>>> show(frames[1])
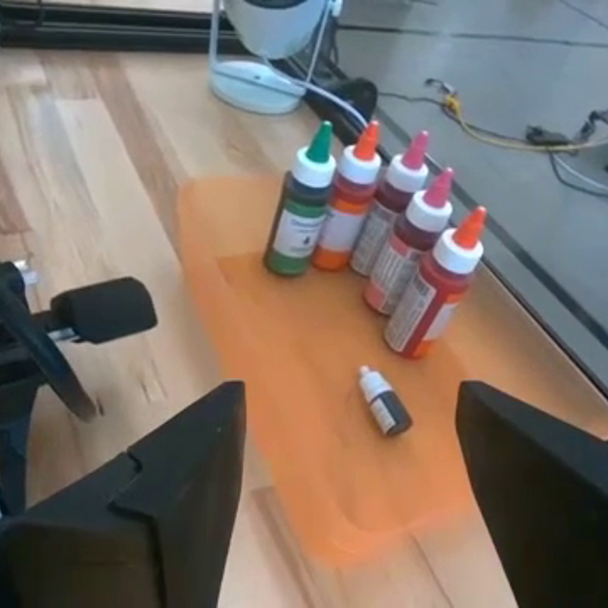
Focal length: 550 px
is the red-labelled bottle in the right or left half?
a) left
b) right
b
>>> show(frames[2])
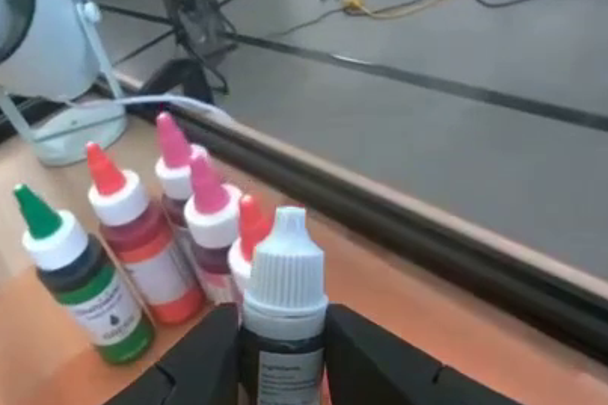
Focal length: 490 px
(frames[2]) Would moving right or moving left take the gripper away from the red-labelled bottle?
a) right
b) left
a
